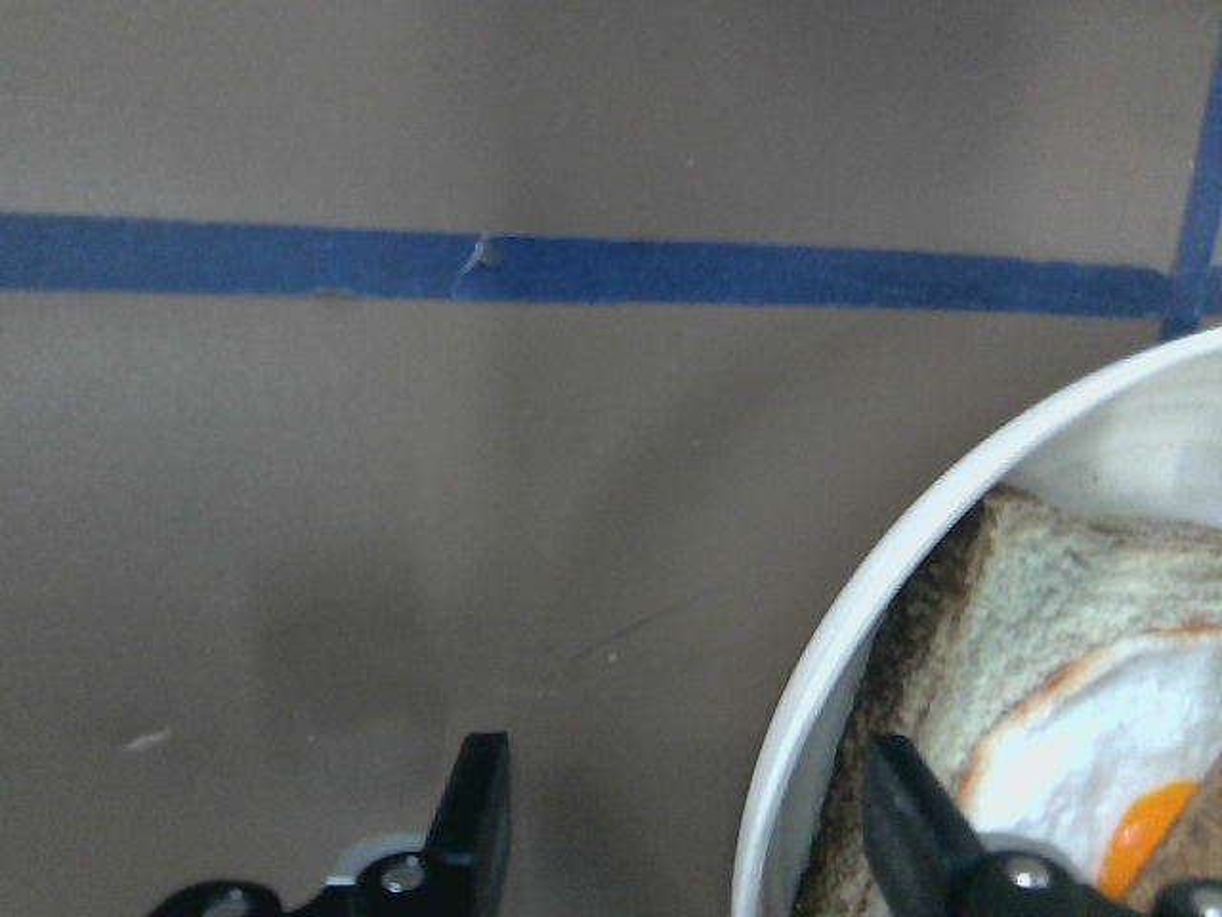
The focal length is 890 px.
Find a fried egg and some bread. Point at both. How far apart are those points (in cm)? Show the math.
Fried egg: pixel (1093, 765), depth ≈ 16.1 cm
Bread: pixel (1028, 583), depth ≈ 15.2 cm
Difference in the image plane ≈ 3.8 cm
Depth difference = 16.1 - 15.2 = 0.9 cm
Straight-line distance = √(difference in the image plane² + depth difference²) = √(3.8² + 0.9²) = 3.9 cm
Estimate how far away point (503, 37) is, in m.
0.126
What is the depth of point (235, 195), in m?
0.121
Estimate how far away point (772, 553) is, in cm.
16.1
